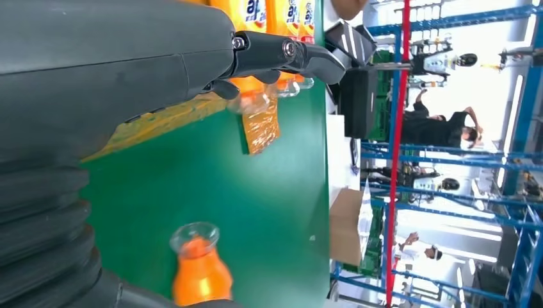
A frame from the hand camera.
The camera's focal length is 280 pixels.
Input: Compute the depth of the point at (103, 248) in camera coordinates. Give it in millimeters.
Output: 286 millimetres
